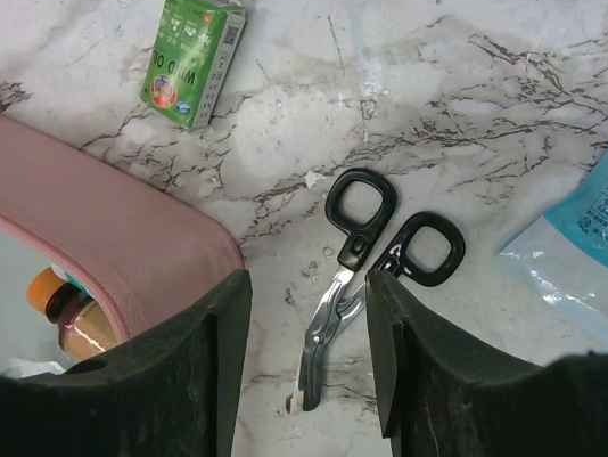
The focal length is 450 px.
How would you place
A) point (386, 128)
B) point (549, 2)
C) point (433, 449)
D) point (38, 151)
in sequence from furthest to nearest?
point (38, 151), point (386, 128), point (549, 2), point (433, 449)

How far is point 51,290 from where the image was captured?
9.95 inches

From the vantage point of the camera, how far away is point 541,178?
0.584 ft

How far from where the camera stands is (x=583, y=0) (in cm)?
15.7

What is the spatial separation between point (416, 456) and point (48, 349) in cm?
31.7

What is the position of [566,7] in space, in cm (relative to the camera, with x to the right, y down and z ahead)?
(9.8, -8.3, 16.0)

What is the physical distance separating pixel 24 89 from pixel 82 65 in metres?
0.050

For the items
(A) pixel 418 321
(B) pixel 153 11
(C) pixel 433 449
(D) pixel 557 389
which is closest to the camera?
(D) pixel 557 389

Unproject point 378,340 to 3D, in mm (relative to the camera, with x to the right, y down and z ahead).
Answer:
(19, 29, 115)

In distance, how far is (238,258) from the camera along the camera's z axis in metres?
0.241

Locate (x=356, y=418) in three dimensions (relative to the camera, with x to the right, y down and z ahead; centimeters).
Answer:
(2.9, 10.4, 24.4)

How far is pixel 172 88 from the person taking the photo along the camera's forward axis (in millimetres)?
210

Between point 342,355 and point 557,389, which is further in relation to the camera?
point 342,355

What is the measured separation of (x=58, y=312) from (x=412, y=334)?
8.89 inches

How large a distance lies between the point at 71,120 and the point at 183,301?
0.473 ft

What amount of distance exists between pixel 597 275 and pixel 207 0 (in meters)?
0.199

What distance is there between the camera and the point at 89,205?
0.213m

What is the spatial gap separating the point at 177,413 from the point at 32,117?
27.1 cm

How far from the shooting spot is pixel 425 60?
184 millimetres

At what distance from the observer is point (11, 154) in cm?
23.6

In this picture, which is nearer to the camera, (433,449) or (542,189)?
(433,449)

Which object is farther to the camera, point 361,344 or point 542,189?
point 361,344

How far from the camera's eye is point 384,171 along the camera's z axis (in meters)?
0.203
